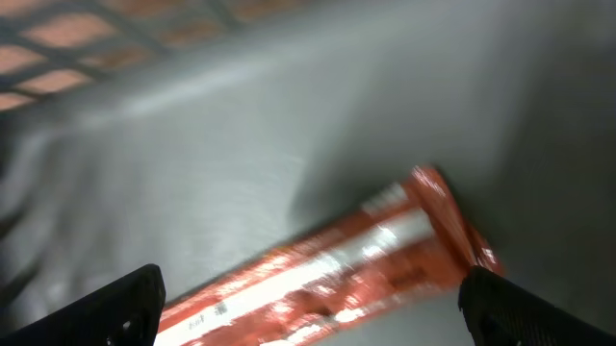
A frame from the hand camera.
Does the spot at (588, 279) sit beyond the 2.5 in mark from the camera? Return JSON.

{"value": true}

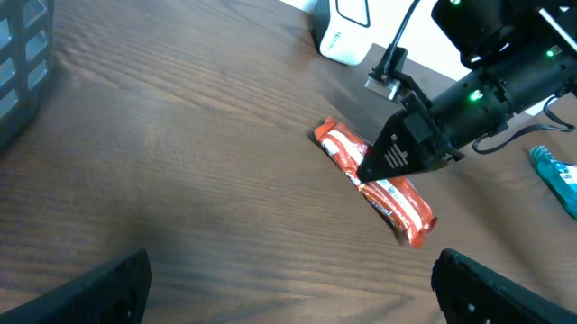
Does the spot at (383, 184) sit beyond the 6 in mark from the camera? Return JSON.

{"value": true}

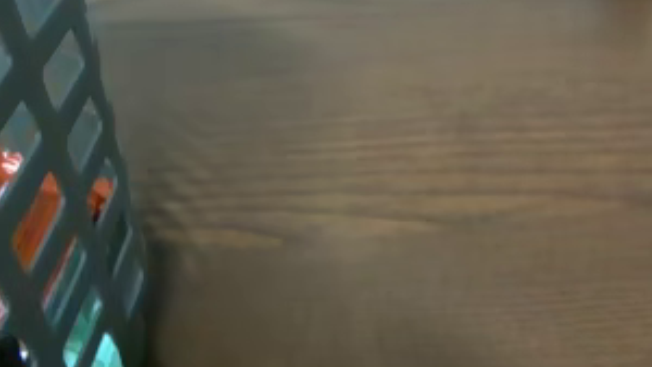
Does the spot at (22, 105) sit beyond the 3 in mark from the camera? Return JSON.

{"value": true}

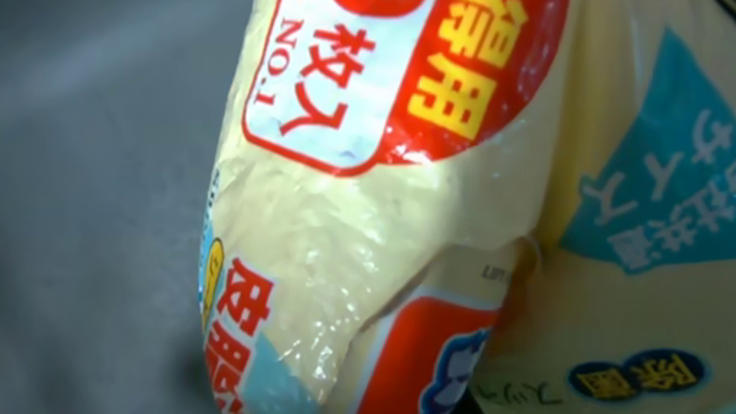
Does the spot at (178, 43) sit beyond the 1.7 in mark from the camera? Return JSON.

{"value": true}

